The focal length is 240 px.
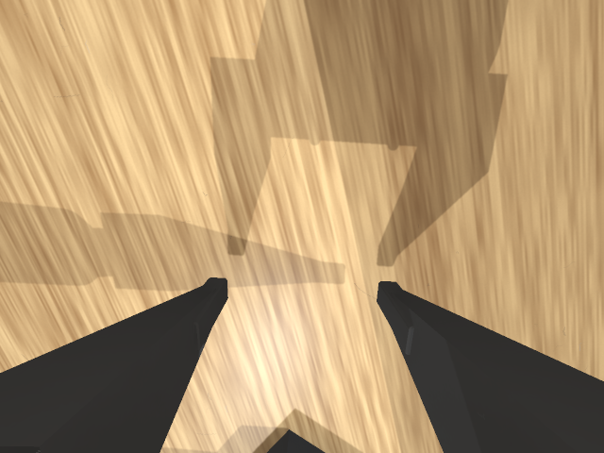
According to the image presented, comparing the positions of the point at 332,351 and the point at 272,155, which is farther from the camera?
the point at 332,351

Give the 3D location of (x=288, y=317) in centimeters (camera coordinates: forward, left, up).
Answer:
(12.9, 0.7, -4.9)

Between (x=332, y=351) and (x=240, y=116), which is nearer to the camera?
(x=240, y=116)

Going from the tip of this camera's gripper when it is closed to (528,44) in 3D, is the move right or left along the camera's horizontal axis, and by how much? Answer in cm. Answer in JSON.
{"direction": "right", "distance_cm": 9.3}

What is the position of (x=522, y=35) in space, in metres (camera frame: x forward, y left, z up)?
(0.098, -0.091, 0.079)

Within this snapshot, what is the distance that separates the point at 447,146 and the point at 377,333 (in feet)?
0.327

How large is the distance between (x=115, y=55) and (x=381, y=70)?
11.7cm

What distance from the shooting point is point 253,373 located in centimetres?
13.8

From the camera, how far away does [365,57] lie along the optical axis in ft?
0.333

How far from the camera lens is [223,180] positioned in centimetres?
11.5

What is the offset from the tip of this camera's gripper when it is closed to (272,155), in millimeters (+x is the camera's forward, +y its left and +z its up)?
(4, 14, 62)

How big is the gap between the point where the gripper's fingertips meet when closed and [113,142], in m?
0.113

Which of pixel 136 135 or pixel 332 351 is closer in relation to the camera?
pixel 136 135

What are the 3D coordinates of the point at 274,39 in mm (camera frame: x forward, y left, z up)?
(101, 12, 80)

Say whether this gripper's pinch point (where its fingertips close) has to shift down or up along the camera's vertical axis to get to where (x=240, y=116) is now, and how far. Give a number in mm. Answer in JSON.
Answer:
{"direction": "up", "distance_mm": 79}

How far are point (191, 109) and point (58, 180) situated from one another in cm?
7.7

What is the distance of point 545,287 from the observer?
0.120 meters

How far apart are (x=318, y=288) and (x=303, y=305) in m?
0.013

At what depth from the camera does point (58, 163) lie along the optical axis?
11.6 centimetres

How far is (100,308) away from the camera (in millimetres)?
132

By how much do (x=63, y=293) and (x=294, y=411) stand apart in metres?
0.147

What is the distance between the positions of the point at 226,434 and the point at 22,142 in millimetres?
194

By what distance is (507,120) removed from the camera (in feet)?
0.344

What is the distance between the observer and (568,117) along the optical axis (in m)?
0.104

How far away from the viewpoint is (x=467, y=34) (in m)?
0.099
